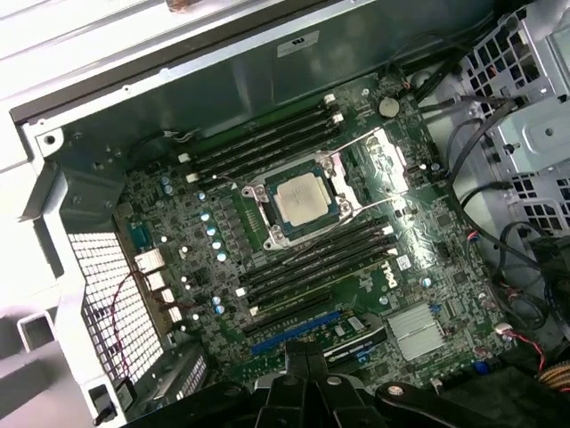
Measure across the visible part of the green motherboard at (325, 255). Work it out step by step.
True span ~ 29.5 cm
Opposite edges: (161, 320), (450, 207)
Span in pixels = sqrt((450 - 161)**2 + (320 - 207)**2) = 310 px
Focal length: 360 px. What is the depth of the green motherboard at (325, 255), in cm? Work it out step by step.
Depth = focal length * true span / span in pixels = 360 * 29.5 / 310 = 34.3 cm
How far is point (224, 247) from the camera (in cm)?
34.0
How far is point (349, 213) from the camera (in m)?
0.339
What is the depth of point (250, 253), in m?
0.335
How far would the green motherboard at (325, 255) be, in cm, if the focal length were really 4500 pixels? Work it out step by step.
Depth = focal length * true span / span in pixels = 4500 * 29.5 / 310 = 428.2 cm
